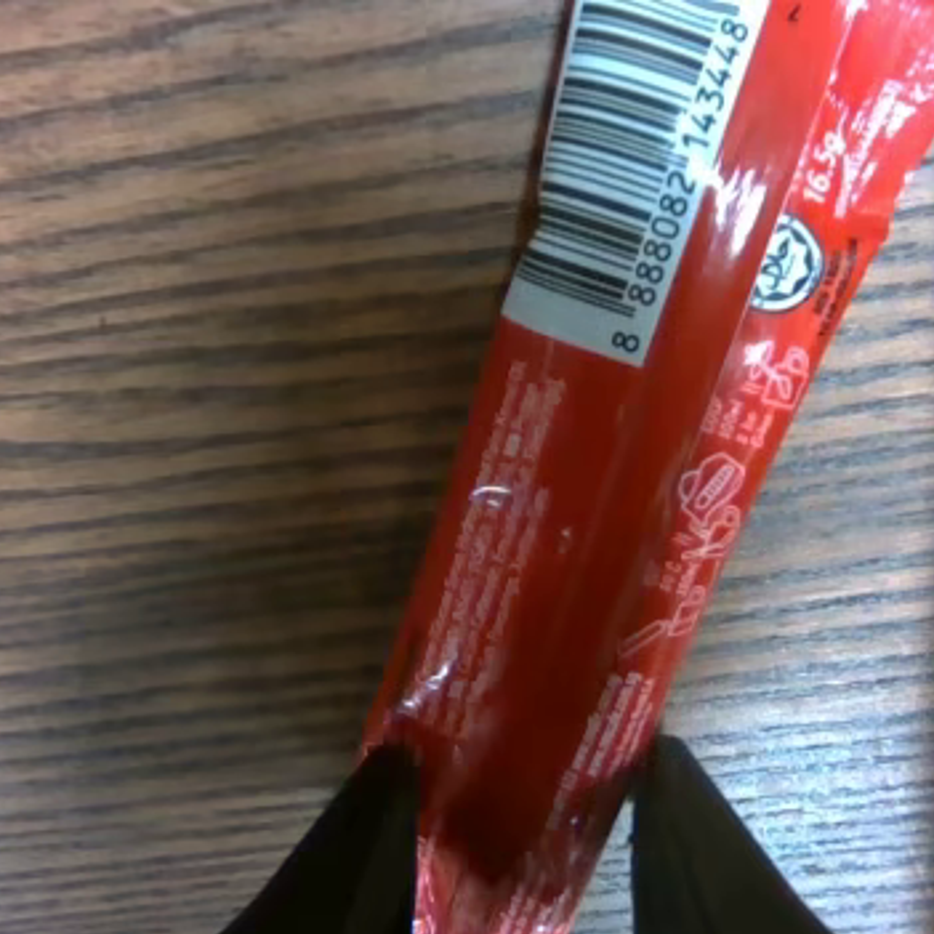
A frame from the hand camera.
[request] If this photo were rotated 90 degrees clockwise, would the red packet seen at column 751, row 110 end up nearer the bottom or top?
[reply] bottom
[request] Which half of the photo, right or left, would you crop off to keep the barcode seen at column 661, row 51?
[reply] left
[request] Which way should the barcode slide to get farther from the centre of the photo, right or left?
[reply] right
